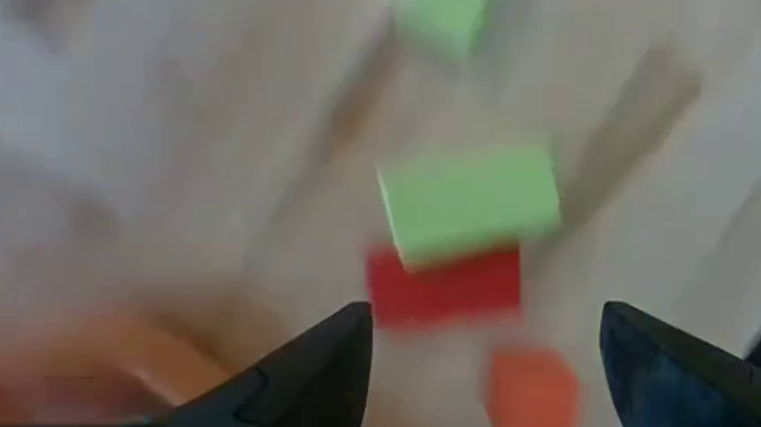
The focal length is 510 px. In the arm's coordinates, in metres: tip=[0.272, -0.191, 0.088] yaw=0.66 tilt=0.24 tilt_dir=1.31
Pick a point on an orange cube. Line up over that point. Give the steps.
Orange cube: pixel (534, 396)
Going straight down, the gripper lands at: (435, 252)
Gap right in the picture ≈ 0.038 m
Gap up in the picture ≈ -0.060 m
Picture right, in the arm's axes = (cos(yaw), sin(yaw)) = (cos(0.66), sin(0.66)) = (0.790, 0.613)
Picture up, in the arm's axes = (-sin(yaw), cos(yaw)) = (-0.613, 0.790)
Move = gap right * picture right + gap up * picture up = 0.038 * (0.790, 0.613) + (-0.060) * (-0.613, 0.790) = (0.067, -0.024) m
New position = tip + move = (0.272, -0.191) + (0.067, -0.024) = (0.339, -0.215) m
Length of the move = sqrt(0.067^2 + (-0.024)^2) = 0.071 m
Lined up already (within 0.02 m)? 0.071 >= 0.02, so no
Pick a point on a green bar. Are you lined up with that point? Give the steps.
Green bar: pixel (467, 201)
Going straight down, the gripper lands at: (435, 252)
Gap right in the picture ≈ 0.010 m
Gap up in the picture ≈ 0.018 m
Picture right, in the arm's axes = (cos(yaw), sin(yaw)) = (cos(0.66), sin(0.66)) = (0.790, 0.613)
Picture up, in the arm's axes = (-sin(yaw), cos(yaw)) = (-0.613, 0.790)
Move = gap right * picture right + gap up * picture up = 0.010 * (0.790, 0.613) + 0.018 * (-0.613, 0.790) = (-0.003, 0.020) m
New position = tip + move = (0.272, -0.191) + (-0.003, 0.020) = (0.269, -0.171) m
Length of the move = sqrt((-0.003)^2 + 0.020^2) = 0.02022 m
Lined up (within 0.02 m)? 0.02022 >= 0.02, so no
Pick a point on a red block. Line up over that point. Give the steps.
Red block: pixel (443, 285)
Going straight down, the gripper lands at: (435, 252)
Gap right in the picture ≈ 0.006 m
Gap up in the picture ≈ -0.017 m
Picture right, in the arm's axes = (cos(yaw), sin(yaw)) = (cos(0.66), sin(0.66)) = (0.790, 0.613)
Picture up, in the arm's axes = (-sin(yaw), cos(yaw)) = (-0.613, 0.790)
Move = gap right * picture right + gap up * picture up = 0.006 * (0.790, 0.613) + (-0.017) * (-0.613, 0.790) = (0.015, -0.010) m
New position = tip + move = (0.272, -0.191) + (0.015, -0.010) = (0.287, -0.201) m
Length of the move = sqrt(0.015^2 + (-0.010)^2) = 0.018 m
Lined up already (within 0.02 m)? 0.018 < 0.02, so yes
